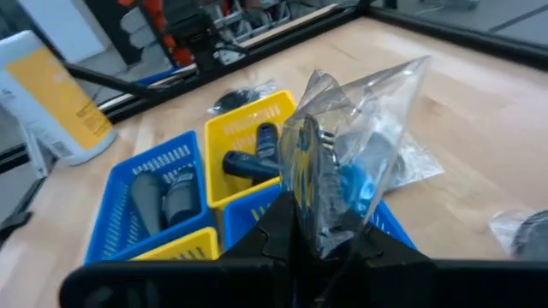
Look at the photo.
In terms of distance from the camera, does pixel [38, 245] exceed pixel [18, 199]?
Nope
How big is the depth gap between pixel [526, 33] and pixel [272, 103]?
Just about 1469 mm.
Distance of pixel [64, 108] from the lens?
Close to 461 mm.
